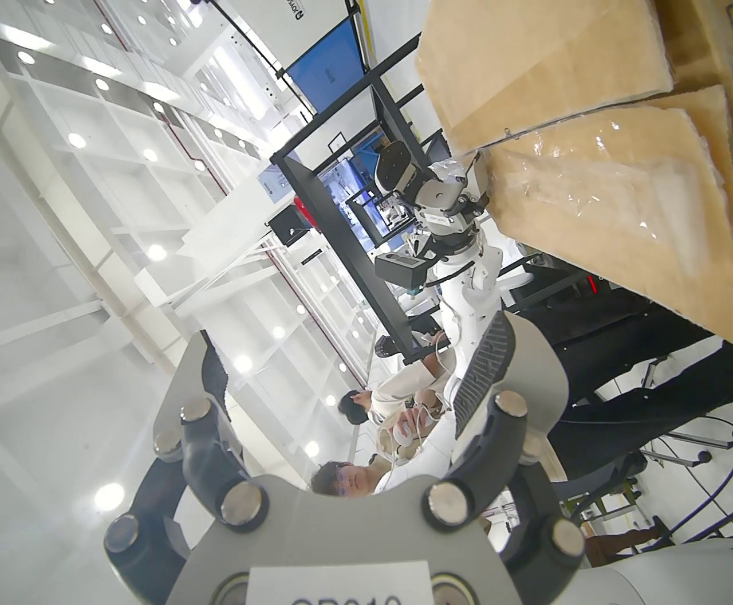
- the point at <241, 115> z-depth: 18.1 feet
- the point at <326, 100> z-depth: 10.8 feet
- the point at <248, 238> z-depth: 10.4 feet
